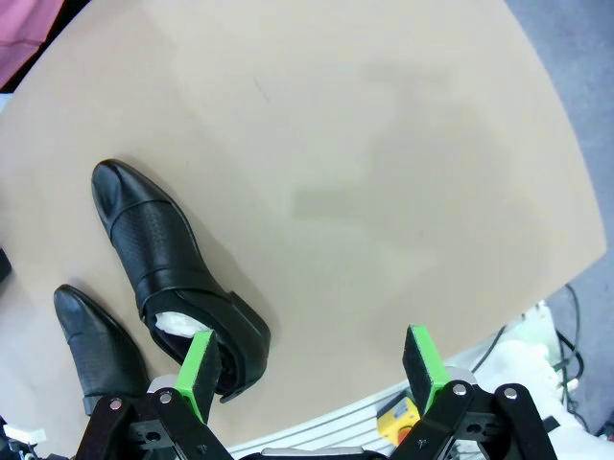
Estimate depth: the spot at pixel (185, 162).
roughly 336 mm

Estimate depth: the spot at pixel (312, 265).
roughly 353 mm

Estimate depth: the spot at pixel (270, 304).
roughly 368 mm

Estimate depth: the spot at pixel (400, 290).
roughly 353 mm

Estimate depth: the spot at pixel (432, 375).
roughly 101 mm

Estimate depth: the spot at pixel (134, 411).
roughly 83 mm

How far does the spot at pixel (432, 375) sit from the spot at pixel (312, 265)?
roughly 255 mm

